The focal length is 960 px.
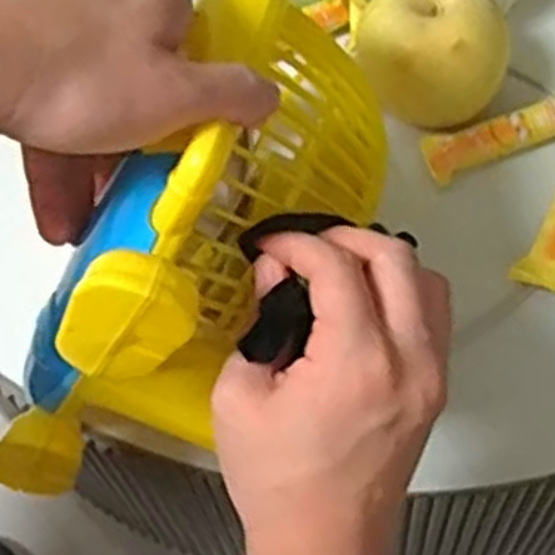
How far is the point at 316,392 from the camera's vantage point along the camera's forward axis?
14.00 inches

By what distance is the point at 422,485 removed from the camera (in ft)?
1.744

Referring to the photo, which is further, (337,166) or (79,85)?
(337,166)

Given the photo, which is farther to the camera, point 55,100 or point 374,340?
point 374,340

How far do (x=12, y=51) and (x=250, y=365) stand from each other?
0.143 meters

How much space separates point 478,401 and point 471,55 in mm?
215

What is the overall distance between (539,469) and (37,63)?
353 millimetres

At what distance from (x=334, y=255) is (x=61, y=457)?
0.191m

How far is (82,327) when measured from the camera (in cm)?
36.4

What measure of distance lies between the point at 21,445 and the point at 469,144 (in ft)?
1.106

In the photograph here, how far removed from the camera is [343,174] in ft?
1.501

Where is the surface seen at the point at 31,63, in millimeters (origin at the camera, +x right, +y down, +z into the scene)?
(-77, -68, 312)

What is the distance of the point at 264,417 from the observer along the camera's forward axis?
364mm

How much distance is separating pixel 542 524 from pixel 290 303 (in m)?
0.433

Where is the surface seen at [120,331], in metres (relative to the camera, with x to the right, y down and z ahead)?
(-0.058, 0.020, 0.361)

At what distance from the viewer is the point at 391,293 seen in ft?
1.248

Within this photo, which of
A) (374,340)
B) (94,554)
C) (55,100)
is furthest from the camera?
(94,554)

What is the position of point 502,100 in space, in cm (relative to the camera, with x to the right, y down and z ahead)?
(15.9, -12.5, 67.4)

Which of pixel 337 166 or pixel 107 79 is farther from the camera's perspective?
pixel 337 166

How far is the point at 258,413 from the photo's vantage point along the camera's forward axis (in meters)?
0.366

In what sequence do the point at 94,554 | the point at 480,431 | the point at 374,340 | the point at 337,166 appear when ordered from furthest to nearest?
the point at 94,554 > the point at 480,431 > the point at 337,166 > the point at 374,340

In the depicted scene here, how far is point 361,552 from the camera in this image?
0.363m

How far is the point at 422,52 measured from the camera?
59.3 centimetres
